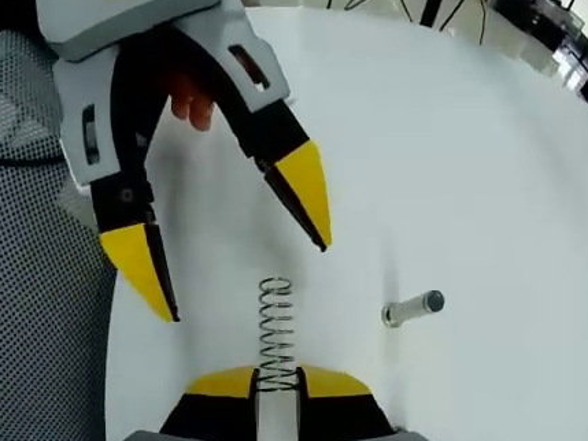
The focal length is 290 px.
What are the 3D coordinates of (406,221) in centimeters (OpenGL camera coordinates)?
(8.6, 0.1, -21.1)

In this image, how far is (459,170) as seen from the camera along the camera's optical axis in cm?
23.9

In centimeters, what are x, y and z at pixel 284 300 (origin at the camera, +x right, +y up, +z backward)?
(-0.6, -5.1, -18.1)

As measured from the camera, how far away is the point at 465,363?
6.49 inches

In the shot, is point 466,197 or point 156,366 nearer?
point 156,366

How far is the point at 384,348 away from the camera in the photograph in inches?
6.69

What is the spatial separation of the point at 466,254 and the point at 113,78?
25.4cm

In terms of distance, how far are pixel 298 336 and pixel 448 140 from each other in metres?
0.232

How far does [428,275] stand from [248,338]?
13.3cm

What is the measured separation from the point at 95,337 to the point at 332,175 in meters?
0.230

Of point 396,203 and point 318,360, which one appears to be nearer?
point 318,360

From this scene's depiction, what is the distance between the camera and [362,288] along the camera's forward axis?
18.7 centimetres

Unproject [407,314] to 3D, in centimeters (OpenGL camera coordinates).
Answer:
(6.5, -5.1, -15.0)

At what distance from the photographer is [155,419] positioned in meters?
0.140

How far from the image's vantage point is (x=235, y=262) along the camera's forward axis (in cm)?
19.1

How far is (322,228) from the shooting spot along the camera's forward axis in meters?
0.134

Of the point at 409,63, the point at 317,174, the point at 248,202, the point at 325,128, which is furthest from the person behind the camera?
the point at 409,63

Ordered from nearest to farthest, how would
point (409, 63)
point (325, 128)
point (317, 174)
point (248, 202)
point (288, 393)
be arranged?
point (317, 174) → point (288, 393) → point (248, 202) → point (325, 128) → point (409, 63)

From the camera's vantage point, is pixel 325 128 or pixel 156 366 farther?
pixel 325 128

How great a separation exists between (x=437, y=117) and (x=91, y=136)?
302 millimetres

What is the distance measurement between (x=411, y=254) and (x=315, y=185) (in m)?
0.111

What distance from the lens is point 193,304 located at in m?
0.177

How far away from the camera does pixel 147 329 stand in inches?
6.58
